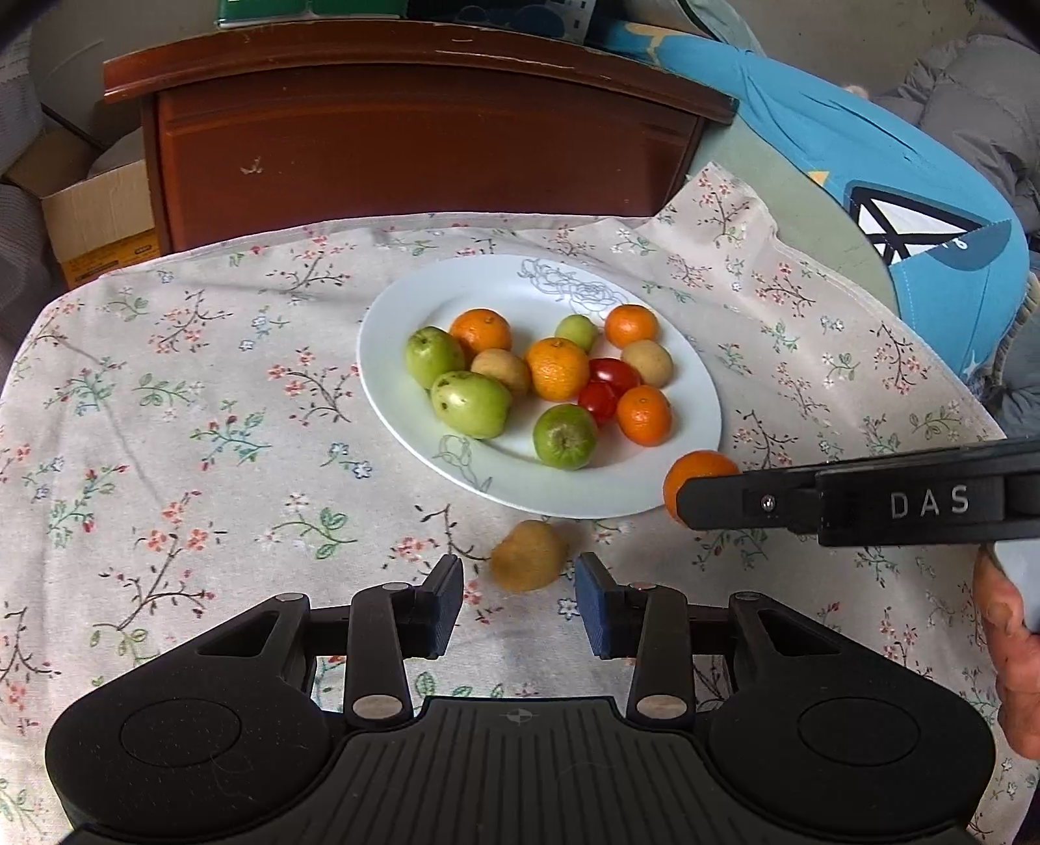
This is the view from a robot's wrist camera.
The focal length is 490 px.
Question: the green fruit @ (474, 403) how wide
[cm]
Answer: 3.5 cm

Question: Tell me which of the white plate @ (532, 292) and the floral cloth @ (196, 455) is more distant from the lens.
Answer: The white plate

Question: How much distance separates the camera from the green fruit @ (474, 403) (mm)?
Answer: 203 mm

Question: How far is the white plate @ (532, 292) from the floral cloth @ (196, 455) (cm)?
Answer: 22.5 cm

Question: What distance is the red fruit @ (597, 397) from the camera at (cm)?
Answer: 23.6 cm

